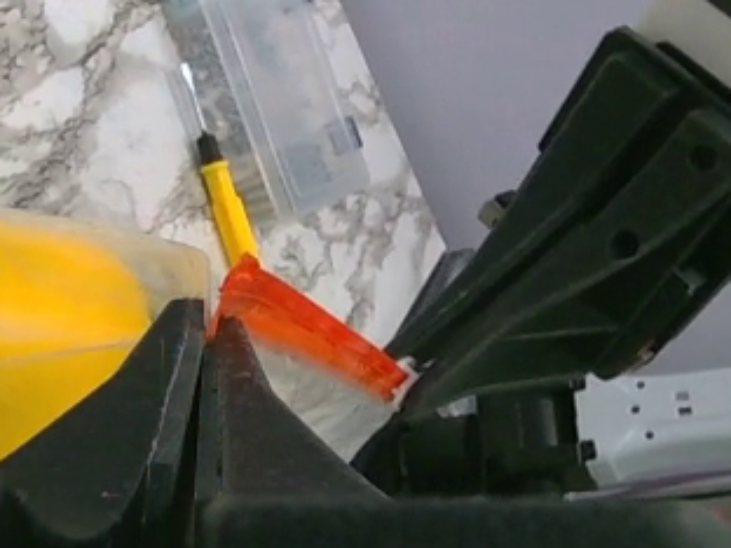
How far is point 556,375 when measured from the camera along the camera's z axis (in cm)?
31.9

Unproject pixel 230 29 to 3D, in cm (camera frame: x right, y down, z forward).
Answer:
(-8.8, -15.9, 58.4)

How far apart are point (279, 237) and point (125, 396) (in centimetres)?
55.8

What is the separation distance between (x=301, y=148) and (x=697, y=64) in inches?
15.48

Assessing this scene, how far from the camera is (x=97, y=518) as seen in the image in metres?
0.066

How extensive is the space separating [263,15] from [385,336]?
27.7cm

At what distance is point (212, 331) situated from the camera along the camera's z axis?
0.133 metres

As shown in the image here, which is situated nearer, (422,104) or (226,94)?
(226,94)

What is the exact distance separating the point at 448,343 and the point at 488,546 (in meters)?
0.254

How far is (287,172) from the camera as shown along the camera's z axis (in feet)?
2.040

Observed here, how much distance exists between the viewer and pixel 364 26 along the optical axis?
0.898 metres

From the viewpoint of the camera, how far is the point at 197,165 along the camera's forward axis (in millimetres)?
582

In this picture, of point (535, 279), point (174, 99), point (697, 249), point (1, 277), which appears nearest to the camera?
point (1, 277)

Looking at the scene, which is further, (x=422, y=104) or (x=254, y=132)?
(x=422, y=104)

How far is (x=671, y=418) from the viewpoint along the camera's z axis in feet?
2.039

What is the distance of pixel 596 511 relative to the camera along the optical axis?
36 mm

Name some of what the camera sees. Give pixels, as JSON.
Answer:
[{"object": "clear box", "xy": [256, 71]}]

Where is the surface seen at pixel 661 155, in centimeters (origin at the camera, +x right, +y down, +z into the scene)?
(8.4, -3.4, 27.3)
